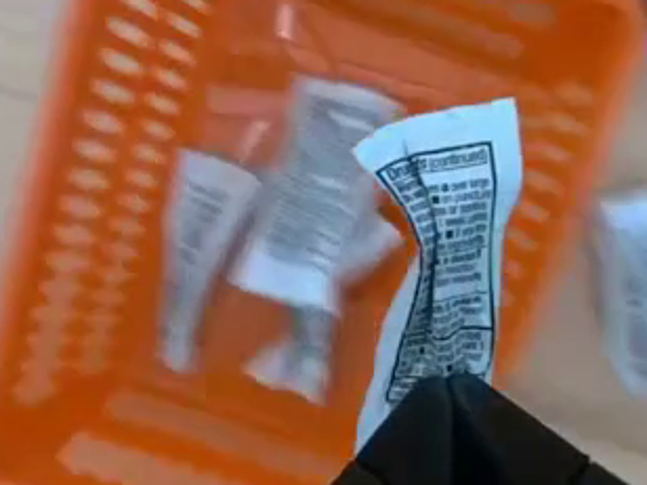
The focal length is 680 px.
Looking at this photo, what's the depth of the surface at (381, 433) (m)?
I'd estimate 0.081 m.
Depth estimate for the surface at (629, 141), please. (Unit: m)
It's about 0.186 m away.
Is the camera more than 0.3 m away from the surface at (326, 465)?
no
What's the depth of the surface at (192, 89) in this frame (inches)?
It's 7.5 in away.
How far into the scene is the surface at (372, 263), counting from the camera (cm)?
About 18.8 cm.
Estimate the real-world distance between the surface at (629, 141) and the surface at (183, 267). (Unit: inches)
Looks like 5.1 in.
